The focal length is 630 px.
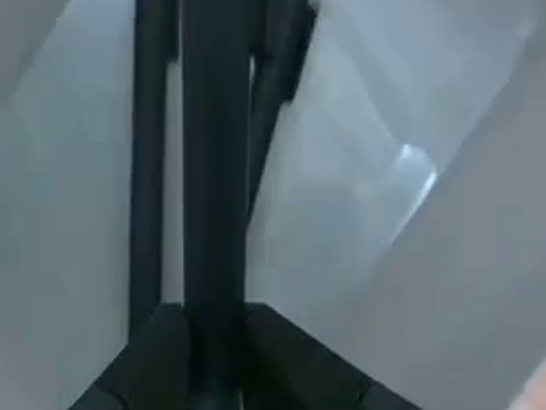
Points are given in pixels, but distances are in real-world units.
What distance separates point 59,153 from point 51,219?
0.068ft

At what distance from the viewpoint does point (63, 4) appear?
0.183 meters

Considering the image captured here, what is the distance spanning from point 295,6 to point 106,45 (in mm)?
57

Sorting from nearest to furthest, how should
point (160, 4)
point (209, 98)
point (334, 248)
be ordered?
point (209, 98), point (160, 4), point (334, 248)

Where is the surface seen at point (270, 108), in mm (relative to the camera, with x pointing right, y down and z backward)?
(-2, -29, -193)

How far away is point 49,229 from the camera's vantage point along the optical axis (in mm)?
188

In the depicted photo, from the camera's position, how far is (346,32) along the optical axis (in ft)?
0.654

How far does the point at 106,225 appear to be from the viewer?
0.191m

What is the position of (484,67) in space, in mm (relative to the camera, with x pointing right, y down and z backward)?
(62, -42, -208)

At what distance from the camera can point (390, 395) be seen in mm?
75

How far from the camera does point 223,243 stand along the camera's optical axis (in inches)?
3.62

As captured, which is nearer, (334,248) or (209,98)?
(209,98)

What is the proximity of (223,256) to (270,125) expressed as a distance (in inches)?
4.21

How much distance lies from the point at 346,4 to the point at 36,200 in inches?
4.37

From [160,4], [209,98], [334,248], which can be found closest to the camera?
[209,98]

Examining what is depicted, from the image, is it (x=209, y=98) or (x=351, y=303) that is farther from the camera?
(x=351, y=303)

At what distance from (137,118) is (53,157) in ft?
0.094

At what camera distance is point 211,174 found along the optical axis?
0.292 feet

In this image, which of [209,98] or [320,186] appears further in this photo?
[320,186]

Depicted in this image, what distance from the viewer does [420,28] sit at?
203 millimetres

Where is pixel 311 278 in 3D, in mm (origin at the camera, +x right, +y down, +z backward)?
(11, 23, -204)

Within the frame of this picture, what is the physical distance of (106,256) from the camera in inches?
7.56

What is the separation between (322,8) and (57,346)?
13.2cm
